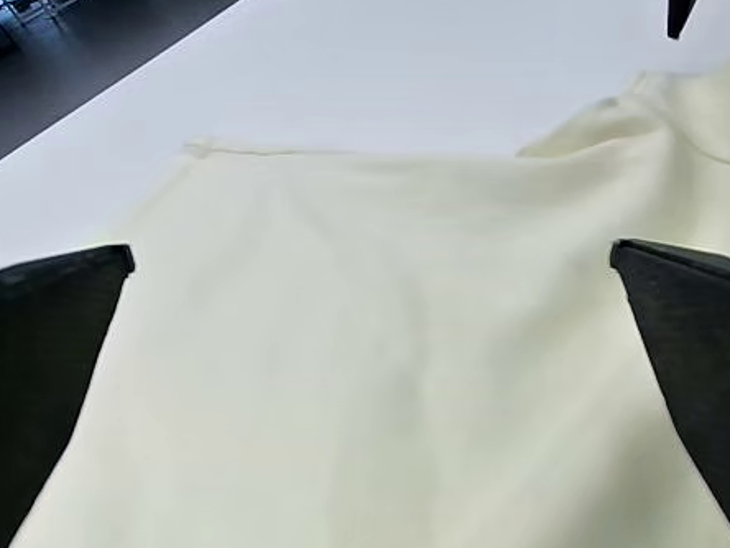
1. Tell me the distance from the viewpoint to the cloth seen at (375, 372).
7 in
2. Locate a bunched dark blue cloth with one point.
not visible
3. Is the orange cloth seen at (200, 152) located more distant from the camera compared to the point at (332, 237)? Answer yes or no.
not in frame
4. Is the gap between the camera and the point at (35, 413) smaller than 6 in? Answer yes or no.
yes
5. Camera-to-point at (0, 288) range?
3 in
